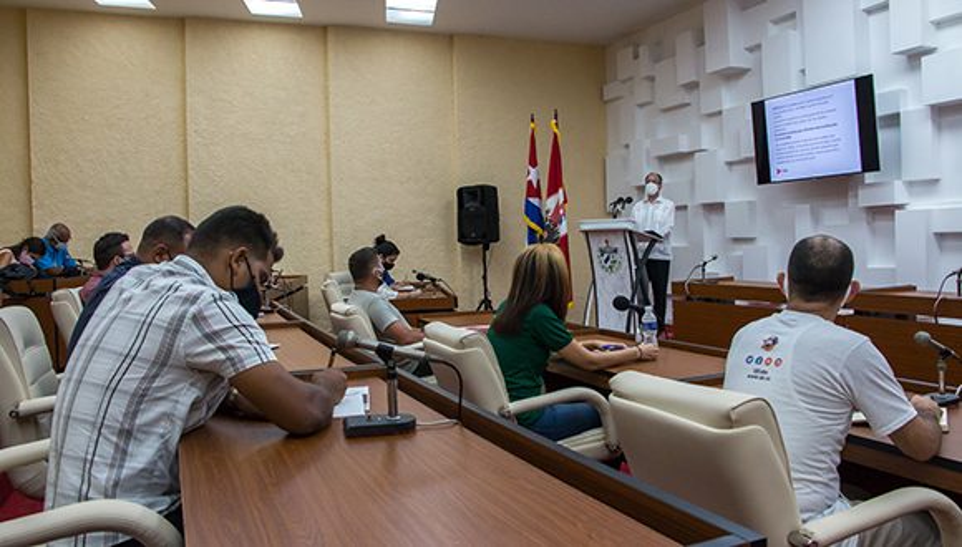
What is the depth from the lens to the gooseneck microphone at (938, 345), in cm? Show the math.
Opposite edges: (915, 333), (961, 358)
True size across the view ≈ 14.2 cm
Size in pixels = √((961 - 915)² + (358 - 333)²) = 52 px
Focal length ≈ 730 px
Distance = focal length × true size / size in pixels = 730 × 14.2 / 52 = 199.3 cm
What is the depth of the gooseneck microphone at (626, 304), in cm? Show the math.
Opposite edges: (612, 302), (644, 308)
True size across the view ≈ 14.9 cm
Size in pixels = √((644 - 612)² + (308 - 302)²) = 33 px
Distance = focal length × true size / size in pixels = 730 × 14.9 / 33 = 329.6 cm
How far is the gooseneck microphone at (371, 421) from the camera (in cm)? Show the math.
Opposite edges: (351, 333), (351, 438)
True size across the view ≈ 25.0 cm
Size in pixels = 438 - 333 = 105 px
Distance = focal length × true size / size in pixels = 730 × 25.0 / 105 = 173.8 cm
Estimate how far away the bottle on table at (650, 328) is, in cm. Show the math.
Opposite edges: (649, 305), (649, 345)
True size across the view ≈ 16.2 cm
Size in pixels = 345 - 305 = 40 px
Distance = focal length × true size / size in pixels = 730 × 16.2 / 40 = 295.6 cm
